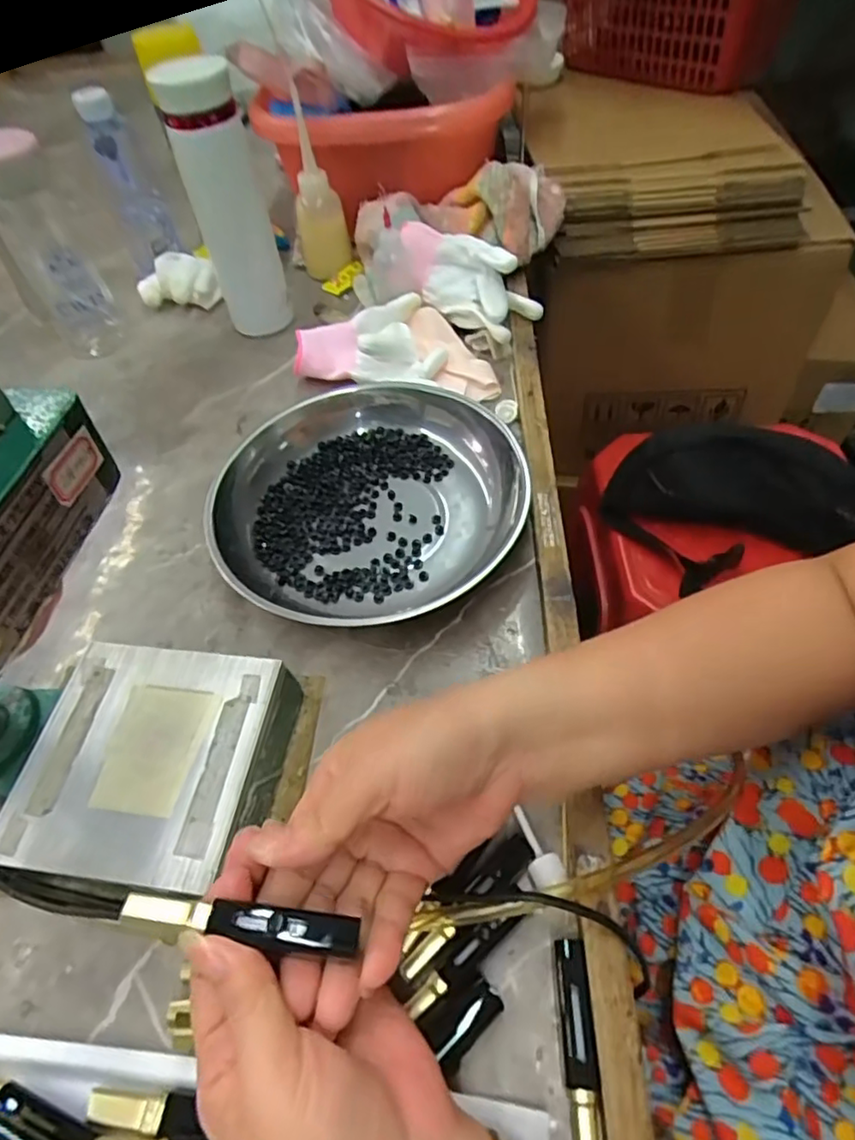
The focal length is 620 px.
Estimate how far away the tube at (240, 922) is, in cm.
21.8
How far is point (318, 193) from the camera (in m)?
0.617
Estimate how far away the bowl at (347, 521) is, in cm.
45.2
